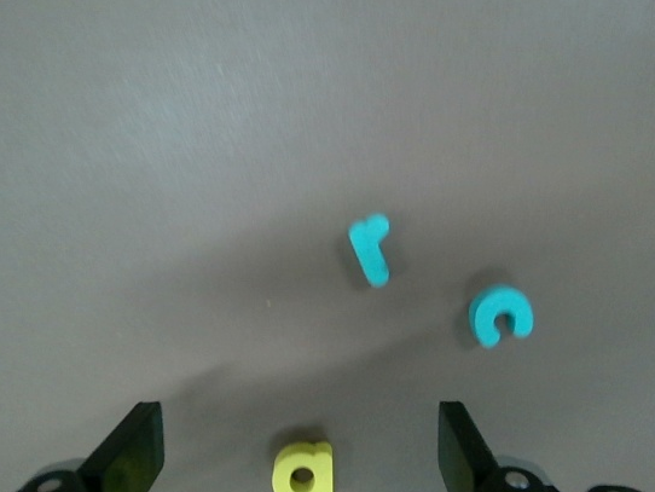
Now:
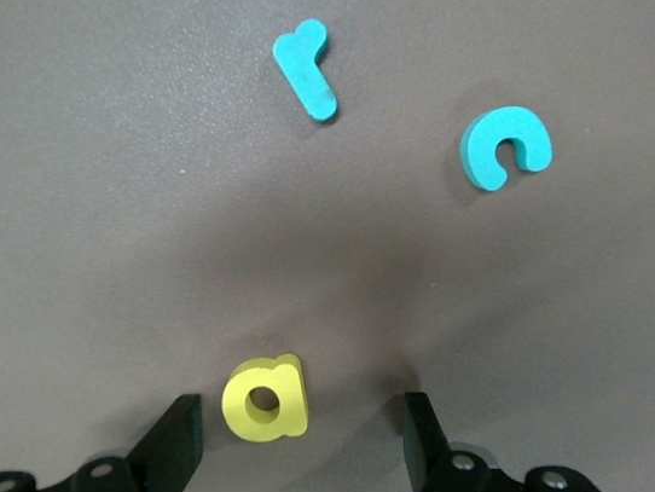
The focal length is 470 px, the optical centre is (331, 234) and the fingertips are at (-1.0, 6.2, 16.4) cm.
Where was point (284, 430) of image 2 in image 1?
out of view
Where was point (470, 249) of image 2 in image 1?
[467, 382]
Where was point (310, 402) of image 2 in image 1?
[336, 480]
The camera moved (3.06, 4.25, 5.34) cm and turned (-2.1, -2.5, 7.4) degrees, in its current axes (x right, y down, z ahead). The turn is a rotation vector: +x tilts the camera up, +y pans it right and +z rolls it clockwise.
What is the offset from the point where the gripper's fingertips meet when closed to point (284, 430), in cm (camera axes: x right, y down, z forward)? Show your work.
Match in image 1: out of view, so can't triangulate
Estimated depth ≈ 14.4 cm
Right of the camera = (x - centre x) * depth / focal length = (284 - 331) * 14.4 / 470 = -1.4 cm
Down from the camera = (y - centre y) * depth / focal length = (430 - 234) * 14.4 / 470 = 6.0 cm
From the fingertips = (right, down, depth) - fingertips = (-1.4, 6.0, 14.4) - (-1.0, 6.2, 16.4) = (-0.4, -0.2, -2.0) cm
Is that point where the fingertips would close? yes
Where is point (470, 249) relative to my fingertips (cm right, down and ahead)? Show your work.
Match in image 1: (467, 382)
Lens distortion: small
Corrected for the turn = (467, 382) rotated by (2.1, 2.5, -7.4) degrees = (505, 345)
Parallax in y = 345 - 249 = 96 px
Pixels from centre = 345 - 234 = 111 px
Depth = (focal length * move down - pixels from centre * move ahead) / parallax = (470 * 4.25 - 111 * 5.34) / 96 = (1997.5 - 592.74) / 96 = 1404.76 / 96 = 14.6 cm
Right of the camera = (x - centre x) * depth / focal length = (470 - 331) * 14.6 / 470 = 4.3 cm
Down from the camera = (y - centre y) * depth / focal length = (249 - 234) * 14.6 / 470 = 0.5 cm
From the fingertips = (right, down, depth) - fingertips = (4.3, 0.5, 14.6) - (-1.0, 6.2, 16.4) = (5.3, -5.7, -1.8) cm
Is that point where the fingertips would close? no
